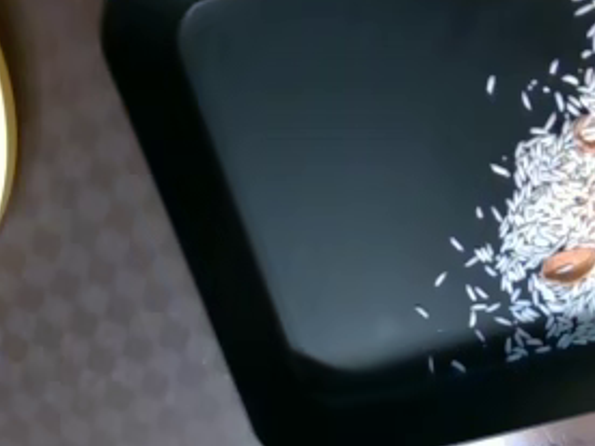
**Find the depth of the spot at pixel (496, 91). (Unit: centimeters)**
25.1 cm

**For my depth test, please say which of the spot at pixel (20, 255) and the spot at pixel (589, 44) is the farther object.**
the spot at pixel (20, 255)

**how far away is the spot at pixel (358, 240) from the camera in this shot
(Unit: centimeters)**
27.3 cm

**Estimate, in the real 3D scene, the distance from the spot at pixel (589, 44) to the spot at pixel (358, 240). (Unit: centimeters)**
11.0 cm

**How far does the spot at pixel (356, 128) lie from the point of view of this shot, in centimeters?**
26.5 cm

**What distance separates the spot at pixel (544, 177) from the camera, in centimeters?**
25.2 cm

